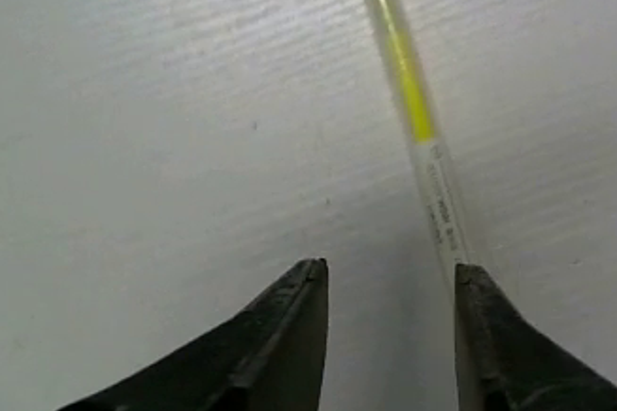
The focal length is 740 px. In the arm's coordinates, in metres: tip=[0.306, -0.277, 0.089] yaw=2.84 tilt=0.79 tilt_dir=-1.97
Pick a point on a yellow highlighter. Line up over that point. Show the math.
Yellow highlighter: pixel (427, 151)
Where the gripper would land: (378, 230)
Offset right in the image ≈ 0.015 m
Offset up in the image ≈ 0.023 m
Image right, in the arm's axes = (cos(yaw), sin(yaw)) = (cos(2.84), sin(2.84)) = (-0.955, 0.297)
Image up, in the arm's axes = (-sin(yaw), cos(yaw)) = (-0.297, -0.955)
Move = offset right * image right + offset up * image up = 0.015 * (-0.955, 0.297) + 0.023 * (-0.297, -0.955) = (-0.021, -0.018) m
Target = tip + move = (0.306, -0.277) + (-0.021, -0.018) = (0.285, -0.295) m
Distance to move = sqrt((-0.021)^2 + (-0.018)^2) = 0.028 m
Lined up before moving (within 0.02 m)? 0.028 >= 0.02, so no
